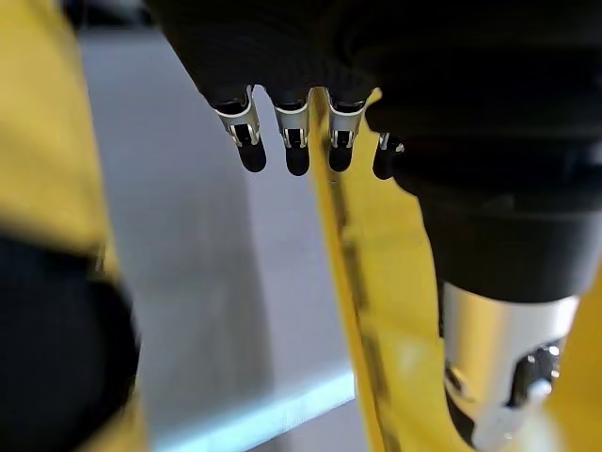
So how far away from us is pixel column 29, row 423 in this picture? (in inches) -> 6.2 in.
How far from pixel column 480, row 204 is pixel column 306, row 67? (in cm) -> 5.4 cm.
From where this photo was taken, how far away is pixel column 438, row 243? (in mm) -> 63 mm.
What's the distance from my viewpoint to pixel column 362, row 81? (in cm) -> 8.1 cm.
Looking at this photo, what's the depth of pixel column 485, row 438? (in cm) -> 7.2 cm.
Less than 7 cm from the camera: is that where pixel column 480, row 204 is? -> Yes.
